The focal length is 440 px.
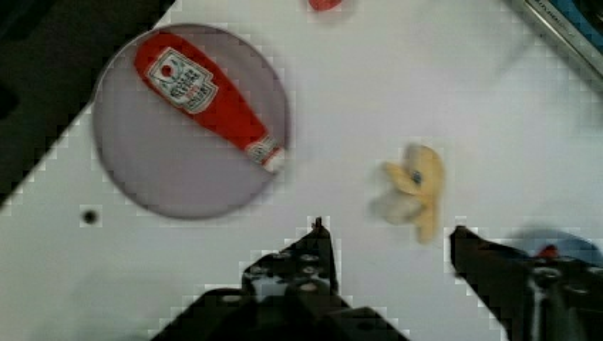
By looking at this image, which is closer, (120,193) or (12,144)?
(120,193)

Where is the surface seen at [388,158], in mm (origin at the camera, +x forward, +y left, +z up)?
(589, -109, 11)

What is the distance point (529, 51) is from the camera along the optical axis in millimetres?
600

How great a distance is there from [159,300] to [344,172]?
0.960 ft

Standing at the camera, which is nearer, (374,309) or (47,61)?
(374,309)

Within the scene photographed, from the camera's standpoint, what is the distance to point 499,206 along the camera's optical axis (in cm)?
59.1

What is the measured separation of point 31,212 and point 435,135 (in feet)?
1.768

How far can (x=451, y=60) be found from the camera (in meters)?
0.596

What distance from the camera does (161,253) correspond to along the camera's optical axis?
1.878 ft

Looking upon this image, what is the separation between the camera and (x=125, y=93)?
1.875 ft

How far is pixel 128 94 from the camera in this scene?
572 millimetres

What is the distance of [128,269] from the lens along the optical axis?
571 mm

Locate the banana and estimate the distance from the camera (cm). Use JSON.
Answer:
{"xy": [413, 188], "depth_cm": 58.7}

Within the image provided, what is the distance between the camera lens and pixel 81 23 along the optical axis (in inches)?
48.60

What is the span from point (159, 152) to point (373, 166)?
0.927 feet

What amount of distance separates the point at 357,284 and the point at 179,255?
237 millimetres

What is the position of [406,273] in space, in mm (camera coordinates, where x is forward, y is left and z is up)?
(585, -131, -143)
